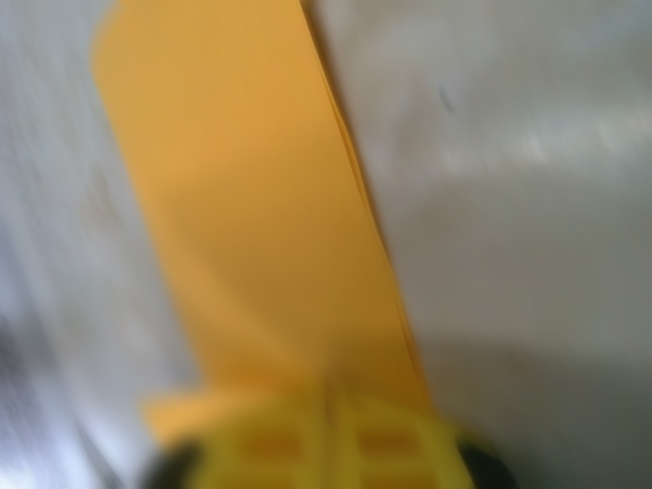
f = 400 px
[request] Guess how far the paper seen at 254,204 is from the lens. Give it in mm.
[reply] 93 mm or so.
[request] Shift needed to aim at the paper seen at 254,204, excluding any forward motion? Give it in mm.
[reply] You'd go 17 mm to the left and 41 mm up.
